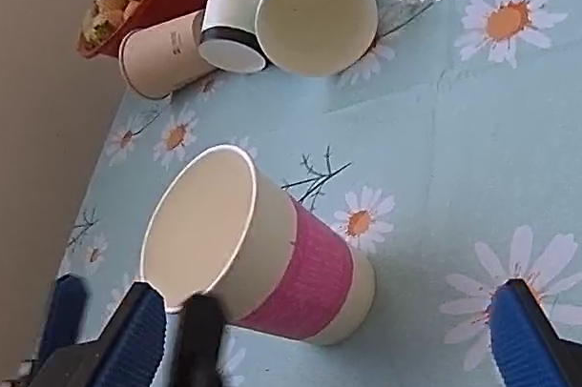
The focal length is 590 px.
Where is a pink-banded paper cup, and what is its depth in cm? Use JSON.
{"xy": [226, 234], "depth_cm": 23.3}
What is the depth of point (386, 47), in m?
0.36
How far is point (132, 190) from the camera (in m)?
0.51
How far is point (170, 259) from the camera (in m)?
0.24
